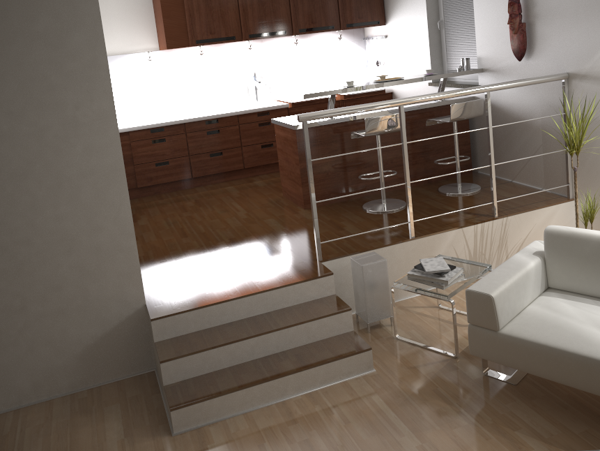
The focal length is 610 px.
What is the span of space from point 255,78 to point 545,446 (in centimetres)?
540

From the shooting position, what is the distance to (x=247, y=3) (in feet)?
21.8

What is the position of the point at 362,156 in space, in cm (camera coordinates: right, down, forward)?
(59, -65, 573)

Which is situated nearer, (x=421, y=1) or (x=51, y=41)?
(x=51, y=41)

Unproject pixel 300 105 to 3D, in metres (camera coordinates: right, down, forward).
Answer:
(0.01, -1.43, 7.23)

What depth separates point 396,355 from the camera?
3990 millimetres

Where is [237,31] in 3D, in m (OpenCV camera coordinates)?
(-0.71, -2.18, 6.68)

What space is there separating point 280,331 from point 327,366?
0.35 meters

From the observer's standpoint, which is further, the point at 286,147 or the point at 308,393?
the point at 286,147

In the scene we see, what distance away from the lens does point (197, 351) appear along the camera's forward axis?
369 cm

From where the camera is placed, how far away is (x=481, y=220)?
4.82m

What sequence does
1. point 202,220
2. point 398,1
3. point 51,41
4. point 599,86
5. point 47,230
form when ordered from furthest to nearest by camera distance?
point 398,1 → point 202,220 → point 599,86 → point 47,230 → point 51,41

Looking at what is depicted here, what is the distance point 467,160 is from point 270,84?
299cm

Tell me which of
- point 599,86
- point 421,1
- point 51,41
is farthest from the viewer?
point 421,1

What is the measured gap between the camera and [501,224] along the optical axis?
16.0 ft

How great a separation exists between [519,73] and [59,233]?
4.00m

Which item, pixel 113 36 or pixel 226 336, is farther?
pixel 113 36

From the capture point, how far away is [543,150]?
208 inches

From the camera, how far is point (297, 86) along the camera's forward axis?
7746 mm

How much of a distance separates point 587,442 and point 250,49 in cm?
528

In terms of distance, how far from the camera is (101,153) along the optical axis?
369 centimetres

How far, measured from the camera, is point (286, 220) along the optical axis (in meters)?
5.41

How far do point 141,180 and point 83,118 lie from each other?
10.4ft
